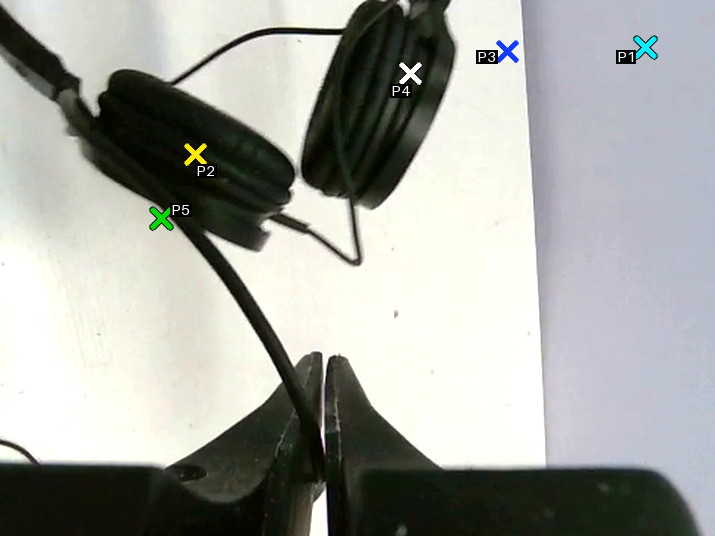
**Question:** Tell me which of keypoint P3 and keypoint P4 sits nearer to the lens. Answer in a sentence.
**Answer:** It looks like keypoint P4 is nearer.

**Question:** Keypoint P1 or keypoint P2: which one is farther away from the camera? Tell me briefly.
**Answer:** keypoint P1

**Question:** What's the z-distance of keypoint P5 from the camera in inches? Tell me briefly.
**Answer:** Roughly 14.1 inches.

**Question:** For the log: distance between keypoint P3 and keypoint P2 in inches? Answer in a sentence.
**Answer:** The distance is about 19.5 inches.

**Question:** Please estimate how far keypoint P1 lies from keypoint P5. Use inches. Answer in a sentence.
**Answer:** My estimate is 17.6 inches.

